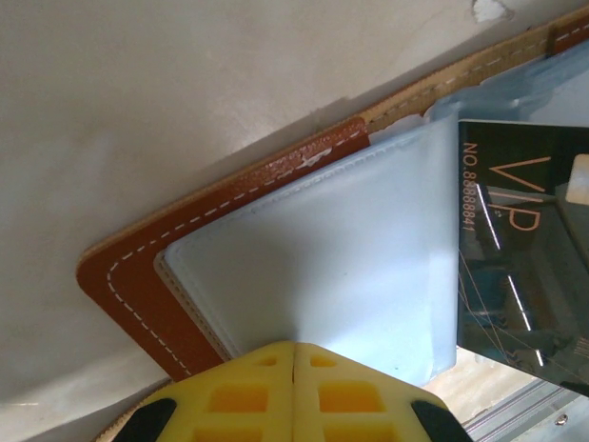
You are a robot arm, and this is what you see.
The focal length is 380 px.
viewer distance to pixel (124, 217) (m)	0.064
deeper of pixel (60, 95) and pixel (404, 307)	pixel (404, 307)
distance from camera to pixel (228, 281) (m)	0.075
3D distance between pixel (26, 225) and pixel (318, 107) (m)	0.053
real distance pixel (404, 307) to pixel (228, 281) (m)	0.053
